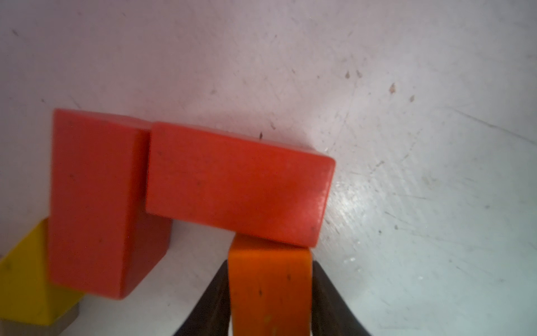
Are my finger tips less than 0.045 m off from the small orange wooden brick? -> yes
